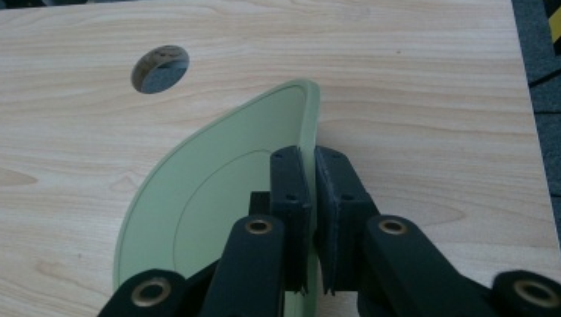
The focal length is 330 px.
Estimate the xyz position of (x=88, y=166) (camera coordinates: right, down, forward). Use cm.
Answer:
(-13.4, 0.5, 22.8)

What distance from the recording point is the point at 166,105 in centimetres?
23.9

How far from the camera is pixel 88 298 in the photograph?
0.606ft

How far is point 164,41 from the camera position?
0.889ft

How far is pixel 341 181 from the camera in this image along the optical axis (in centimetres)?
8.6

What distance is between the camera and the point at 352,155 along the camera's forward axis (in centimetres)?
19.1

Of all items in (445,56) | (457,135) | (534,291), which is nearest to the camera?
(534,291)

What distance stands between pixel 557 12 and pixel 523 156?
1024 millimetres

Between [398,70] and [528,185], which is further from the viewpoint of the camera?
[398,70]

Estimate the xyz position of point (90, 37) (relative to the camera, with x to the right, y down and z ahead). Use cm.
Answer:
(-17.4, -11.1, 29.5)

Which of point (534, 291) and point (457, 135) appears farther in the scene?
point (457, 135)

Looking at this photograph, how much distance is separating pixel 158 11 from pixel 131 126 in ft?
0.405

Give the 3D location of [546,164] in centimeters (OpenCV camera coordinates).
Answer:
(60.9, 1.4, 75.5)

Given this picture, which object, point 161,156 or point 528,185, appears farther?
point 161,156

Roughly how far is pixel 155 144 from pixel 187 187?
0.047 metres

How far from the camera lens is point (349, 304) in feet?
0.503

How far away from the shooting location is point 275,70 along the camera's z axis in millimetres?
232

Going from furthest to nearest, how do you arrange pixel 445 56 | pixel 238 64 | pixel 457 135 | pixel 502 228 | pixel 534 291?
1. pixel 238 64
2. pixel 445 56
3. pixel 457 135
4. pixel 502 228
5. pixel 534 291

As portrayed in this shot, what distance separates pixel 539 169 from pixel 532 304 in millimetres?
148

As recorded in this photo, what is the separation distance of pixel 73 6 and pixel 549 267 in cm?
42.5

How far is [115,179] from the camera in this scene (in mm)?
217

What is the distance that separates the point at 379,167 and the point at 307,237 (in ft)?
0.383

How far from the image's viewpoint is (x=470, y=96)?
19.3cm
